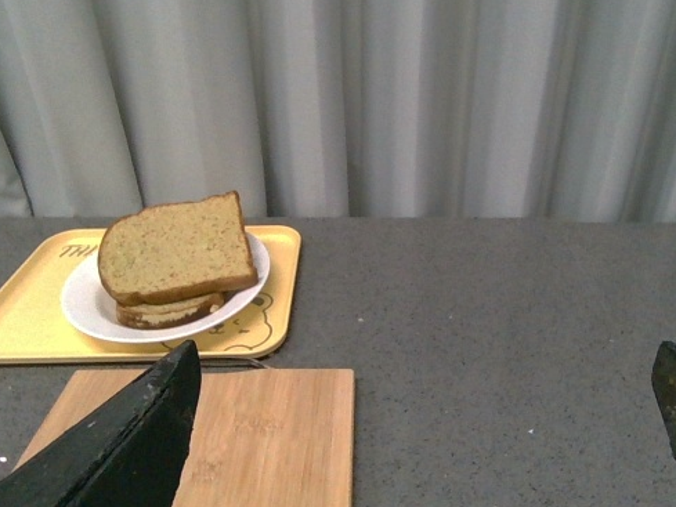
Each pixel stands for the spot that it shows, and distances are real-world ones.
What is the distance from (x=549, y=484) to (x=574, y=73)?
49.0cm

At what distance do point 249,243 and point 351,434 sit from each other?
0.702 ft

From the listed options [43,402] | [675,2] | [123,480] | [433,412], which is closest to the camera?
[123,480]

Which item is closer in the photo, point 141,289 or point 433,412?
point 433,412

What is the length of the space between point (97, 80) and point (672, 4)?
0.663m

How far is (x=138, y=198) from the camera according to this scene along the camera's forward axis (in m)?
0.759

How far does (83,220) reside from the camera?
2.476 feet

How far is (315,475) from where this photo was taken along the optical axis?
0.378 metres

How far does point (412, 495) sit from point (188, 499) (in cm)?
15.3

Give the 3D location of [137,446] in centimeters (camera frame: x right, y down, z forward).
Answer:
(-2.8, 2.7, 8.0)

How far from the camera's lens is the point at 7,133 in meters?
0.721

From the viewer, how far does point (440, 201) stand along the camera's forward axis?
75.3 cm

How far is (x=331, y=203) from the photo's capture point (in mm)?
734

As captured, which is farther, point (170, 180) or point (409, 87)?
point (170, 180)

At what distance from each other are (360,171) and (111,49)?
1.107 feet

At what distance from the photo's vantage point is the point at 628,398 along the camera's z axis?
1.483ft

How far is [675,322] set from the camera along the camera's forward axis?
53.0cm

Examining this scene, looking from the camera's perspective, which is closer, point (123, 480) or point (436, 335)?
point (123, 480)

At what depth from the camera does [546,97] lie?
0.641m

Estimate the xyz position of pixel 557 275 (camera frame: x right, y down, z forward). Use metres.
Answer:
(0.247, 0.025, 0.607)

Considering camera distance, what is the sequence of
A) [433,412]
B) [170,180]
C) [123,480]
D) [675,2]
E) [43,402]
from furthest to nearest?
[170,180]
[675,2]
[43,402]
[433,412]
[123,480]

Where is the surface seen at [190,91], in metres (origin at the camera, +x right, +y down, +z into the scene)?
(-0.172, -0.189, 0.645)

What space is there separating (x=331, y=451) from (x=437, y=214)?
439mm
